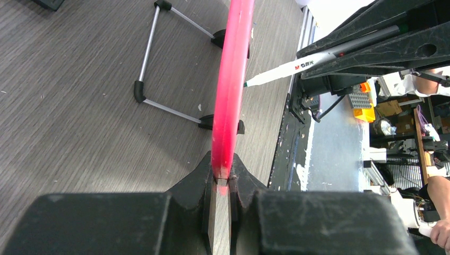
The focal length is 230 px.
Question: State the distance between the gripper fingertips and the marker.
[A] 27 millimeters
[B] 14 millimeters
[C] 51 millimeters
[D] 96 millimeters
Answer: D

